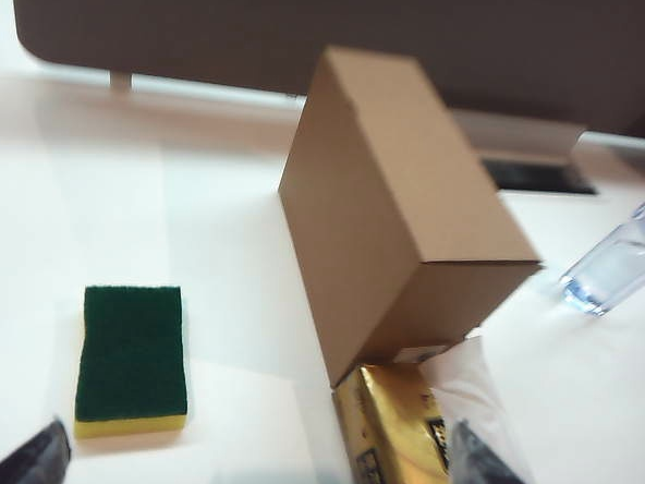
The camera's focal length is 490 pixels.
Operator: Right or left: which way to slide the gripper toward the box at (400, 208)?
Robot: Right
Operator: Lateral offset, tool tip to the sponge?
Robot: Left by 11 centimeters
Operator: How far are the fingers' ends from the tissue pack?
Robot: 26 centimeters
Operator: In the approach direction, what's the distance between the fingertips and the box?
Robot: 22 centimeters
Operator: Guess how far the sponge is from the lens.
Robot: 35 centimeters
